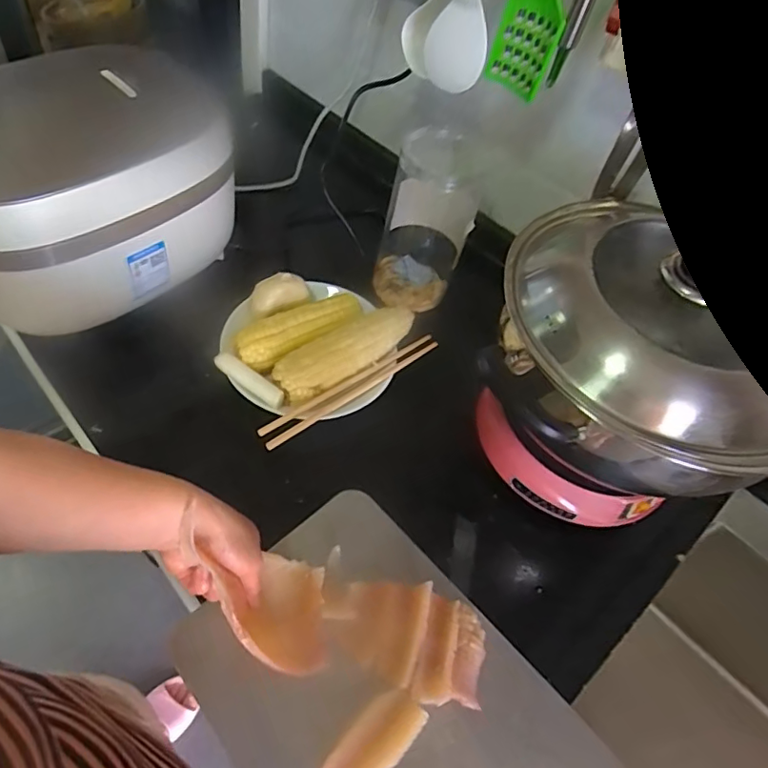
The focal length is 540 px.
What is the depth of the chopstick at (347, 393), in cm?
57.4
